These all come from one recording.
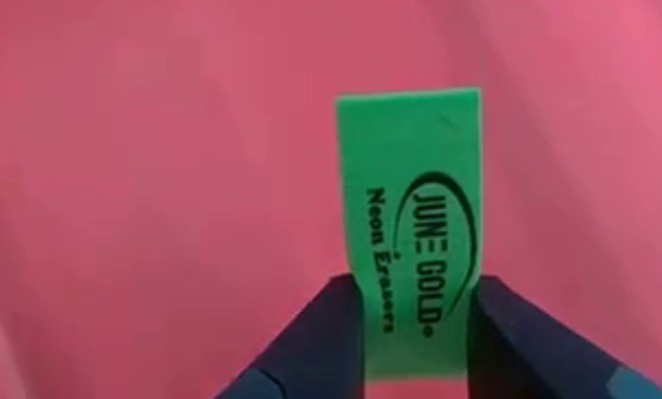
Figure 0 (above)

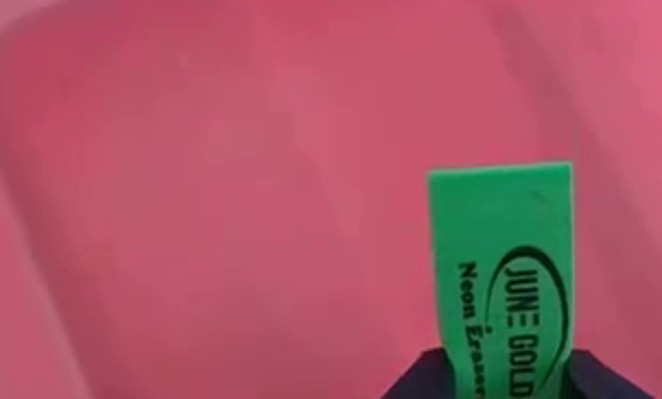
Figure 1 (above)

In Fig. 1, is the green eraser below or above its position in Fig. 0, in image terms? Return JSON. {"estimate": "below"}
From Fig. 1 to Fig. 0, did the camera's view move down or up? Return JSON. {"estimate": "down"}
